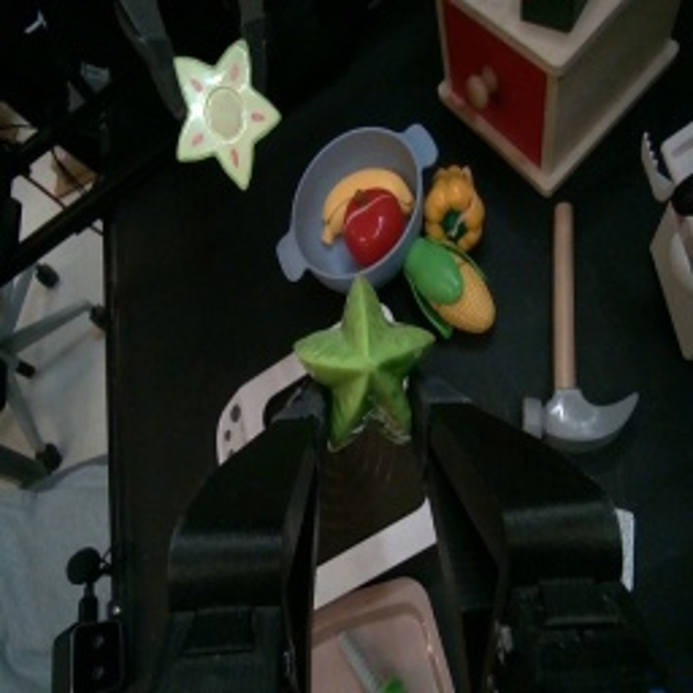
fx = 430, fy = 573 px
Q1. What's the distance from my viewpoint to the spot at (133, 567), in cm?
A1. 40.0 centimeters

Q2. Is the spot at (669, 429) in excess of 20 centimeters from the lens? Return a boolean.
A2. true

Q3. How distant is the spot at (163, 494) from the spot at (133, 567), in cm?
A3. 5.6 centimeters

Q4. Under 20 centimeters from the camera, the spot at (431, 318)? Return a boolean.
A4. false

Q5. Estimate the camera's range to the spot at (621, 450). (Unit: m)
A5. 0.289 meters

